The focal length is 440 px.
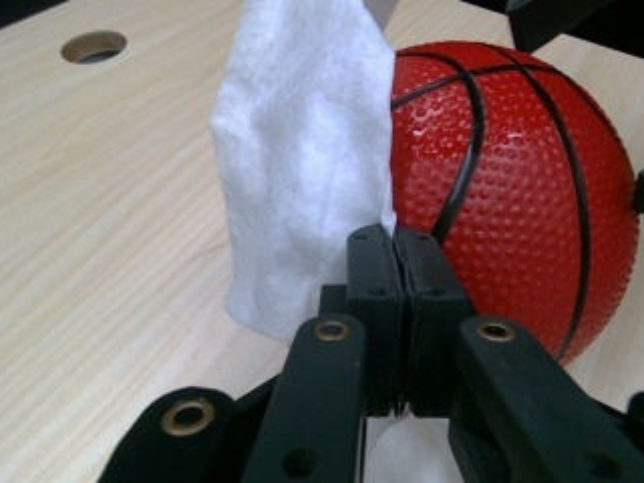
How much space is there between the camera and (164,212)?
0.835 ft

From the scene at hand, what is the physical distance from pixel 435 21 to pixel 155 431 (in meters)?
0.408

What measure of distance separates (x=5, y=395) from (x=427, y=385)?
197 mm

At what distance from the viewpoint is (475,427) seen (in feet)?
0.226

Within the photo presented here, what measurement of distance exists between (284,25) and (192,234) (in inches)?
6.43

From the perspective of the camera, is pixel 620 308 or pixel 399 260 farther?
pixel 620 308

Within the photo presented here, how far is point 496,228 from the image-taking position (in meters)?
0.098

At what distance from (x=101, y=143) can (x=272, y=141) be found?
232 millimetres

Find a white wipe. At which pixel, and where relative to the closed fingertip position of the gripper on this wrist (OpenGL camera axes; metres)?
(302, 159), offset (-0.022, 0.026, 0.016)

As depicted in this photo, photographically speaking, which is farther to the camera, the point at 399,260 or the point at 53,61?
the point at 53,61

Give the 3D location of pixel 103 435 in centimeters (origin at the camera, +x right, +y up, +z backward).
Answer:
(-8.9, -7.9, -18.3)

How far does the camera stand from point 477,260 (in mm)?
100

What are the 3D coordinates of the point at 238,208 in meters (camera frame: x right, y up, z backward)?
(-0.022, 0.009, -0.121)

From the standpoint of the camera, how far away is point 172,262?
233 millimetres

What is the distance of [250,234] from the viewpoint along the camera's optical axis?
120 millimetres

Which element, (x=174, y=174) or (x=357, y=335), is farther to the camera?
(x=174, y=174)

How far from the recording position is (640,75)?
0.324 m

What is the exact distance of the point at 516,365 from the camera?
5.8 centimetres
